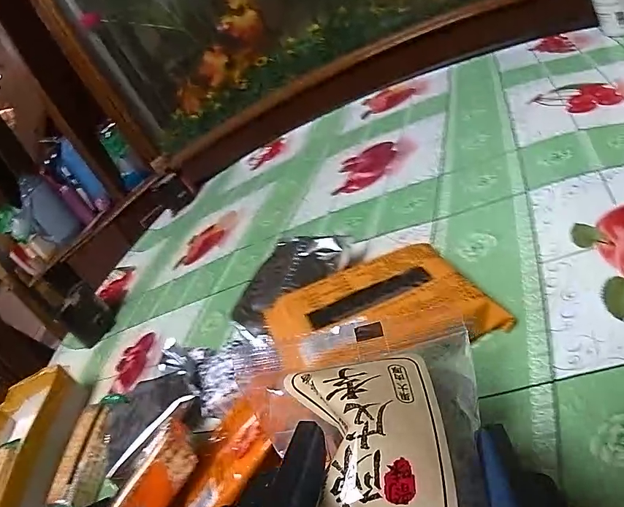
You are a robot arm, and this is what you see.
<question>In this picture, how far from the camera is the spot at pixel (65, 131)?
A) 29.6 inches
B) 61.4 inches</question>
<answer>B)</answer>
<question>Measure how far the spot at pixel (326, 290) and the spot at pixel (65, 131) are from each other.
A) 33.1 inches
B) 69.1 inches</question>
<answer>B)</answer>
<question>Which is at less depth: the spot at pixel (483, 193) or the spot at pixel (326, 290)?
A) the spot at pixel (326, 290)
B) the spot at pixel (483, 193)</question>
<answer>A)</answer>
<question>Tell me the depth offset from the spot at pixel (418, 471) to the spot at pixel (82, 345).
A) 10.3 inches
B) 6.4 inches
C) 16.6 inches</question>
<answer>C)</answer>
